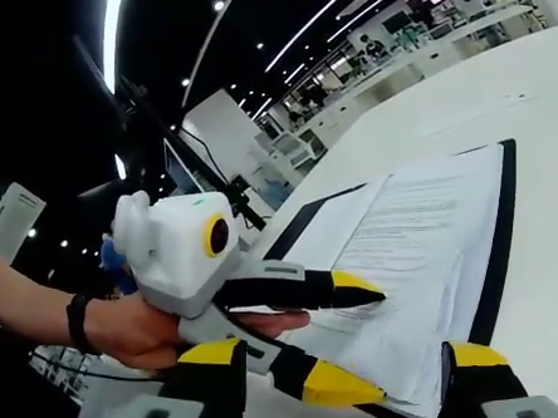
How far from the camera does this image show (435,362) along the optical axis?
12.1 centimetres

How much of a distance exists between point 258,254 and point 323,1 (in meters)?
5.42

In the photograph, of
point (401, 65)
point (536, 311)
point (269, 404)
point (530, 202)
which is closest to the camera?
point (536, 311)

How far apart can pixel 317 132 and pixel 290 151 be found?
0.60 m

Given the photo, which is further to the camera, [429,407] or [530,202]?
[530,202]

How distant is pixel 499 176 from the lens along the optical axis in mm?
196

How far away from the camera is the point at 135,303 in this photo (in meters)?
0.18

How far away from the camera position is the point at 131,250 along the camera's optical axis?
145 mm

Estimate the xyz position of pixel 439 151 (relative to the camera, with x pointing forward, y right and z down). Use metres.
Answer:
(0.343, 0.236, -0.093)

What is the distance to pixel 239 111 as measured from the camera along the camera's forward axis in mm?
4942

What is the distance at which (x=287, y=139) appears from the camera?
346.2cm

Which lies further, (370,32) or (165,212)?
(370,32)

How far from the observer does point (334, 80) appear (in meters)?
5.32

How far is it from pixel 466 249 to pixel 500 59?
0.67m

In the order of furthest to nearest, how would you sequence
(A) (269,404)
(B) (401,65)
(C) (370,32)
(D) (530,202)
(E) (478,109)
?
(C) (370,32), (B) (401,65), (E) (478,109), (A) (269,404), (D) (530,202)

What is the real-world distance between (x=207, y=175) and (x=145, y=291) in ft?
2.15

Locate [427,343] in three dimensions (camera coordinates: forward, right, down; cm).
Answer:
(13.6, 9.3, 8.7)

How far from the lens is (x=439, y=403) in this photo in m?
0.10

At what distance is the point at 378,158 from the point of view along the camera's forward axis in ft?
1.69

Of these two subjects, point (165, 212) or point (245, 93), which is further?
point (245, 93)

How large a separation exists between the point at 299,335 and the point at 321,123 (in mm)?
2925

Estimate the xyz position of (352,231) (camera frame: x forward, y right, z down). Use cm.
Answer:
(34.7, 9.9, 3.0)

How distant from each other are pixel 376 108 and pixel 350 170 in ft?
1.94
